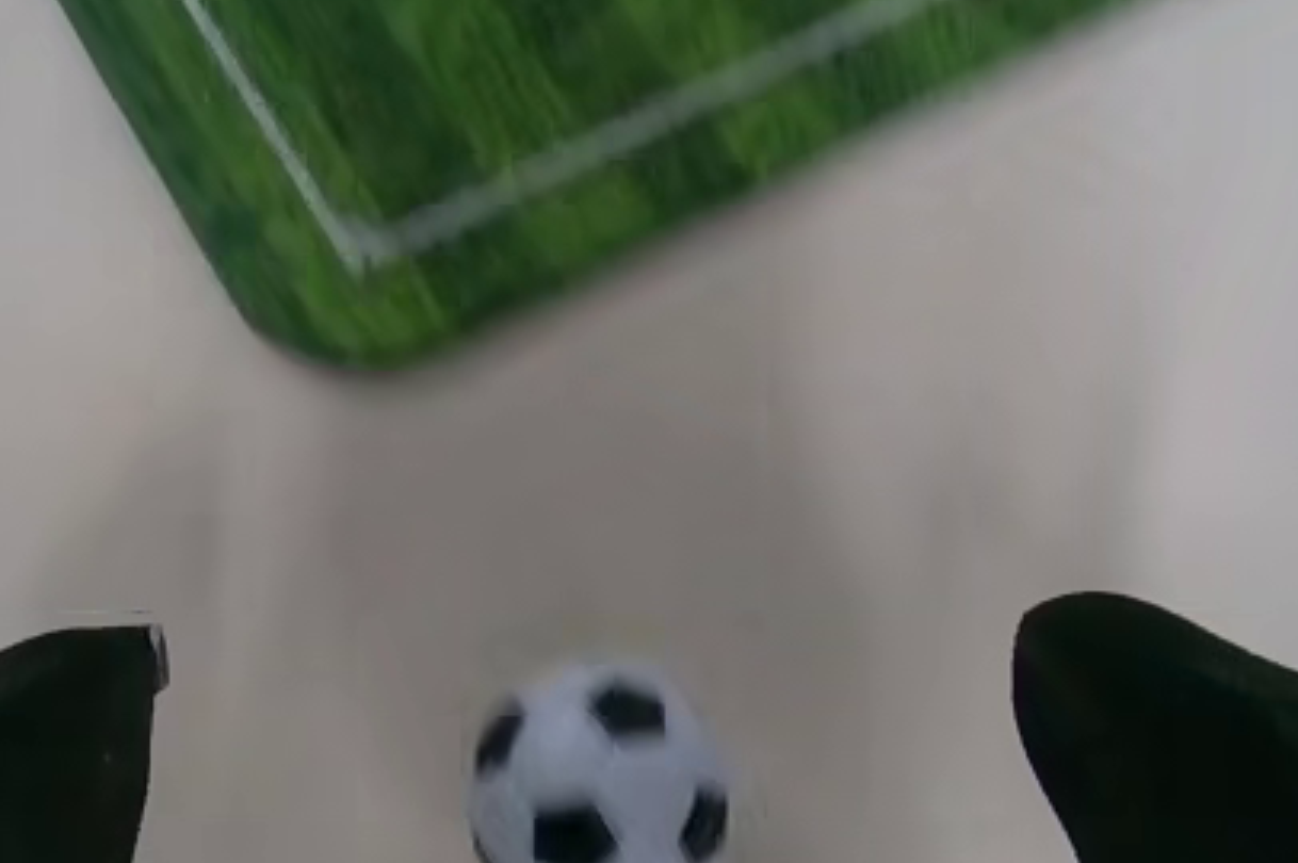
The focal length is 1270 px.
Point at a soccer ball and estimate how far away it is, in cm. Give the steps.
Position in the image: (602, 778)
Opposite edges: (471, 797), (727, 797)
Apparent size = 727 - 471 = 256 px
Actual size ≈ 2.3 cm
Depth = focal length * actual size / apparent size = 1270 * 2.3 / 256 = 11.4 cm
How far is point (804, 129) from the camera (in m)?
0.146
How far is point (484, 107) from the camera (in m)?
0.146
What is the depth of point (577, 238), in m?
0.141
